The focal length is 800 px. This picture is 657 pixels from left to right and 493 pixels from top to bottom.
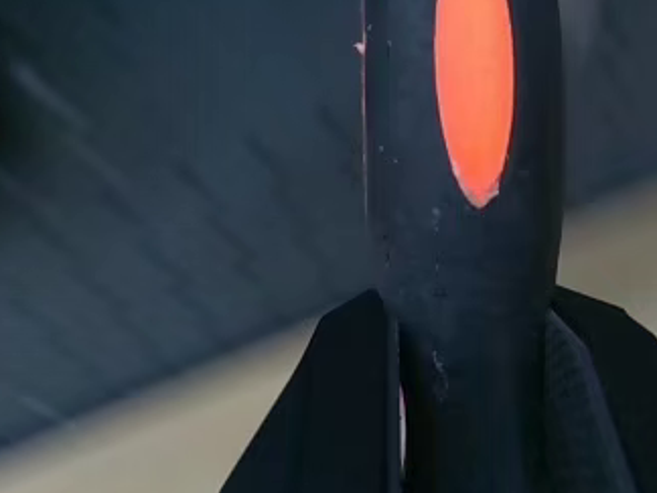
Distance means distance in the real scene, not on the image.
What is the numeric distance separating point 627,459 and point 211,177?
0.704 ft

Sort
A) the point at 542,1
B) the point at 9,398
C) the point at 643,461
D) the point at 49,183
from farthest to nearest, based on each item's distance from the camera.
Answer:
the point at 9,398 → the point at 49,183 → the point at 542,1 → the point at 643,461

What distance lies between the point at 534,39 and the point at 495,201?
0.02 m

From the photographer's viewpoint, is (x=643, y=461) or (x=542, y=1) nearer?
(x=643, y=461)

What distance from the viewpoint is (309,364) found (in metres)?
0.08

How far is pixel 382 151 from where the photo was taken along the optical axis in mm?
87

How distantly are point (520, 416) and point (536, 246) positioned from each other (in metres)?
0.02

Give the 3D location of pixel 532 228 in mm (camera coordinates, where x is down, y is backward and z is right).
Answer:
(-2, -83, 21)

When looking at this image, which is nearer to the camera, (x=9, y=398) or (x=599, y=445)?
(x=599, y=445)

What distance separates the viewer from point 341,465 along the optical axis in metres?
0.07

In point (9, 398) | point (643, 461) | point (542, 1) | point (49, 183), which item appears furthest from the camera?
point (9, 398)

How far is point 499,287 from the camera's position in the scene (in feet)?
0.27

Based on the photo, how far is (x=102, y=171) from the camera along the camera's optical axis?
25.5cm

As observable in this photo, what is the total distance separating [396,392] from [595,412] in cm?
1.9

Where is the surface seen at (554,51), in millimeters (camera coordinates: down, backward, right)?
(-22, -86, 25)

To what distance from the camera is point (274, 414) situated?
0.242ft

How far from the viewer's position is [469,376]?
3.25 inches

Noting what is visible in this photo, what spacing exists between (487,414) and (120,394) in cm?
26.7

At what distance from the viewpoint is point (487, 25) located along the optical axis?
0.08m

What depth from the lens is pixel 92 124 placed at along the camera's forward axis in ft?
0.79

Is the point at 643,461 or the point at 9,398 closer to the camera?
the point at 643,461

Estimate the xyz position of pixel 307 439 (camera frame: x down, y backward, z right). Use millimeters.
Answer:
(17, -71, -2)
